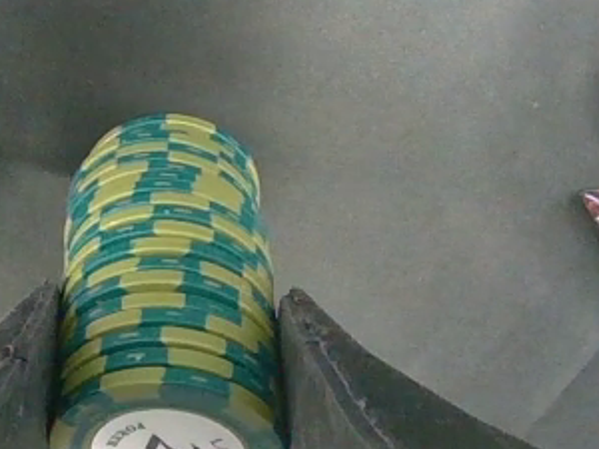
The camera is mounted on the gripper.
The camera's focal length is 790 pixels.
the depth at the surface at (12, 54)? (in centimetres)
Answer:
Estimated at 15.1 cm.
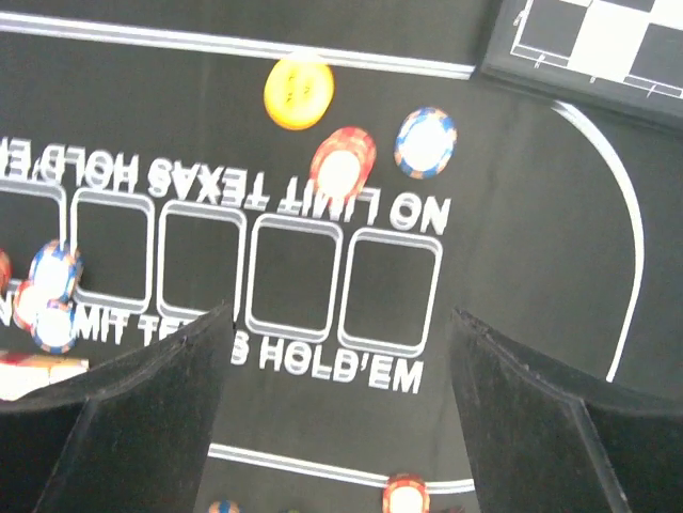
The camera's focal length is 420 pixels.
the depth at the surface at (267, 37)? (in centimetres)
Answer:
Estimated at 30.9 cm.
